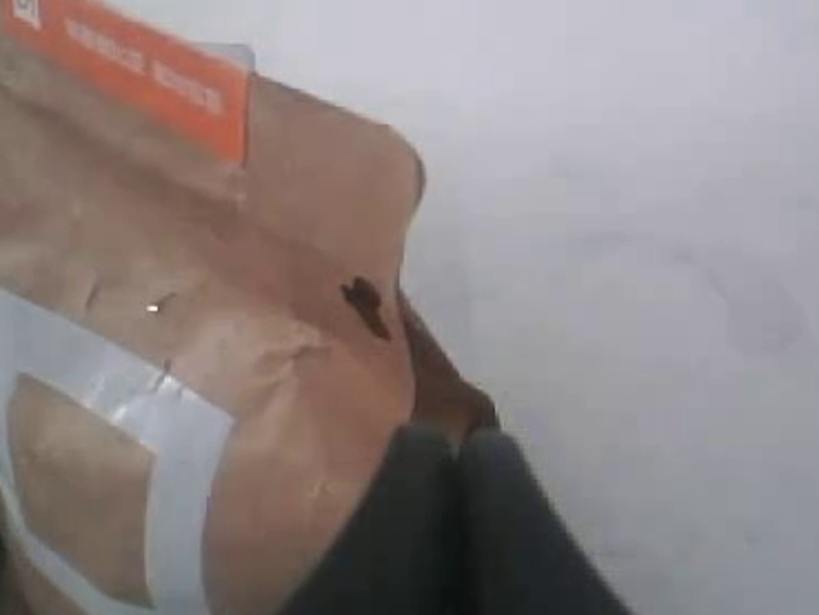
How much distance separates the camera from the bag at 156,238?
199 mm
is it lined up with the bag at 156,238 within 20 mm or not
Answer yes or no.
no
